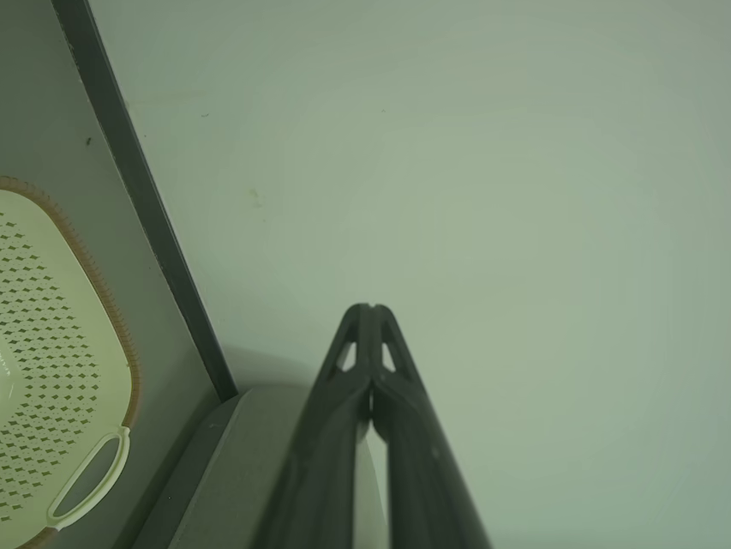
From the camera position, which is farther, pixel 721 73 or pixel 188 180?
pixel 188 180

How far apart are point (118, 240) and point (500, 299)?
2.040 ft

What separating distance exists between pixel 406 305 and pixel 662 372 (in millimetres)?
441

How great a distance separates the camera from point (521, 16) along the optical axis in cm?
51.1

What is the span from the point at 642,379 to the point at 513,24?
0.58 meters

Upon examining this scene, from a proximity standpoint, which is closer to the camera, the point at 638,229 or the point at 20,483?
the point at 20,483

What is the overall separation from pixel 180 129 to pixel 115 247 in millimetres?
215

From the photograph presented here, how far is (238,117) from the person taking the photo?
0.59 metres

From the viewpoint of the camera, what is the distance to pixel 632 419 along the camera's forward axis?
71.8 centimetres

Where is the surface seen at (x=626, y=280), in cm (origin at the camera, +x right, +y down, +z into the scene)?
(38.9, 1.0, 61.7)

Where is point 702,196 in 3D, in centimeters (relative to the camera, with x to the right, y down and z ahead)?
(45.1, -10.6, 55.3)

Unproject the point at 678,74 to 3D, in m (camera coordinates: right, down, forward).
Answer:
(0.382, -0.245, 0.510)

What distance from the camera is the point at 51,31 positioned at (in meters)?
0.57

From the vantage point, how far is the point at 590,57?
519 millimetres

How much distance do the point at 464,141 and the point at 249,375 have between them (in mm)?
568

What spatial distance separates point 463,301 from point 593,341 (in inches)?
8.72

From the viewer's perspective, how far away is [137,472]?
25.45 inches

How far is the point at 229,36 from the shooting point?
0.55 m

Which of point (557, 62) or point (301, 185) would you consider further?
point (301, 185)

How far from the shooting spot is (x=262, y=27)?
542 mm

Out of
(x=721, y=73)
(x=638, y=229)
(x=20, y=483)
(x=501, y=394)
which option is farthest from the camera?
(x=501, y=394)

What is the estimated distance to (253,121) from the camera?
594mm

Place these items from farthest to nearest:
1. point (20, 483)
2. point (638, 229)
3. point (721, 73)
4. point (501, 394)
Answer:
point (501, 394), point (638, 229), point (721, 73), point (20, 483)
